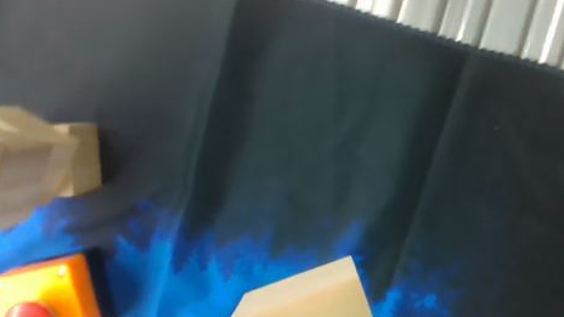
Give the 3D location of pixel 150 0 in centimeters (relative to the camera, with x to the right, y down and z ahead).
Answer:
(-11.8, -14.2, 51.3)

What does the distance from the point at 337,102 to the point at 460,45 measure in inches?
4.90

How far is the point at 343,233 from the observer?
521 millimetres

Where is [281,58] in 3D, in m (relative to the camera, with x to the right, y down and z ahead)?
(0.000, -0.092, 0.510)

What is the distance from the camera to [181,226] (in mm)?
528

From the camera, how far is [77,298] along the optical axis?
0.478m

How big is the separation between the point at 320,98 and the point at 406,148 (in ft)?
0.308

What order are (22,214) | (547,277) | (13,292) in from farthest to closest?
(547,277) → (13,292) → (22,214)

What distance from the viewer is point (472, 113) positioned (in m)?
0.504

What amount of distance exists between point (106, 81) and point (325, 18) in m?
0.209

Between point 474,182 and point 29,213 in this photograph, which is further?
point 474,182

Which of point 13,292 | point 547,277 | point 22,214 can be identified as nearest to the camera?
point 22,214

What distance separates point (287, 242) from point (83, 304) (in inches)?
7.31

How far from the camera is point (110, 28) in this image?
0.517 m

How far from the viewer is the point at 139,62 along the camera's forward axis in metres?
0.518

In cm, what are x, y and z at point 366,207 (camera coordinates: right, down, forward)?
(8.1, 4.6, 51.8)

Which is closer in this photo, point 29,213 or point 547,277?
point 29,213

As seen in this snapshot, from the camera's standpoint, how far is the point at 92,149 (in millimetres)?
518

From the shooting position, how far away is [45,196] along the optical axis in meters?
0.426

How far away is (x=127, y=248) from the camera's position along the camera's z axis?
53.4 cm

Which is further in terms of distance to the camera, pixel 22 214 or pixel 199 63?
pixel 199 63

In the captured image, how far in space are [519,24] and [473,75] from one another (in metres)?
0.062

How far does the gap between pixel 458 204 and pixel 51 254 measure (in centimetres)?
39.0
